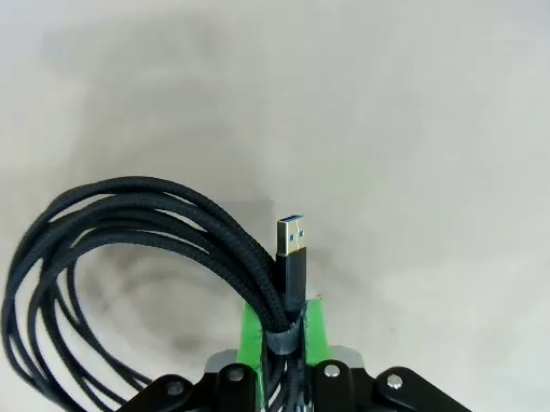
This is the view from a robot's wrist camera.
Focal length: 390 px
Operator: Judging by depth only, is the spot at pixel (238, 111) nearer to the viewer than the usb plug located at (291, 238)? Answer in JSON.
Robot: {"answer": false}
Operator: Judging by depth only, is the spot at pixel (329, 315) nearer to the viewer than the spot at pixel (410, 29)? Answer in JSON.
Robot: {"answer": false}
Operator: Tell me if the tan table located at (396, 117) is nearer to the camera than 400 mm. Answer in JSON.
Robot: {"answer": true}
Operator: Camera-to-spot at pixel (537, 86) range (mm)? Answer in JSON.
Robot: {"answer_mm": 144}
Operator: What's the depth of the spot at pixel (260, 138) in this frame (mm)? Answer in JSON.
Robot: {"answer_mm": 163}
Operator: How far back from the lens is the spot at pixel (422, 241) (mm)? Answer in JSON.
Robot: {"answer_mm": 173}
